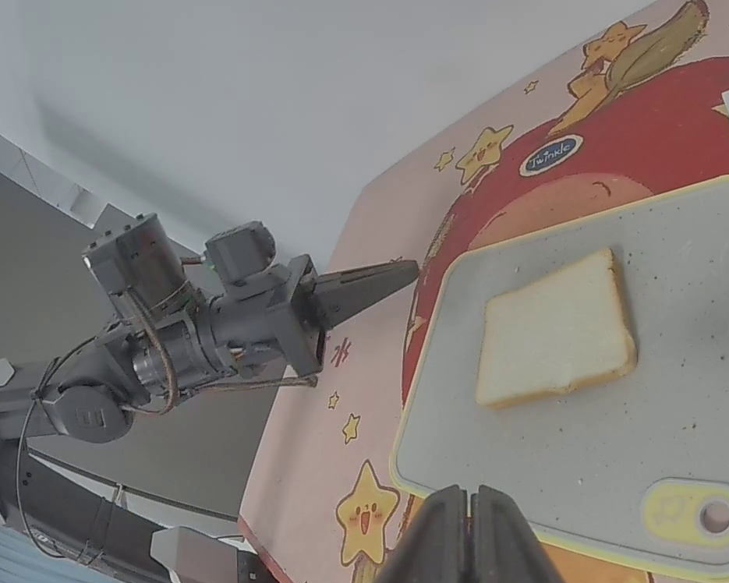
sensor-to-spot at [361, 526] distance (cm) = 30.3
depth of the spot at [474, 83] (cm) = 45.9
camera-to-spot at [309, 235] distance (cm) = 99.9
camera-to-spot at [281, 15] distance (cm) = 47.4
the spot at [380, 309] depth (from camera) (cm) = 44.6
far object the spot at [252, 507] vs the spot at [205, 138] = spot at [205, 138]
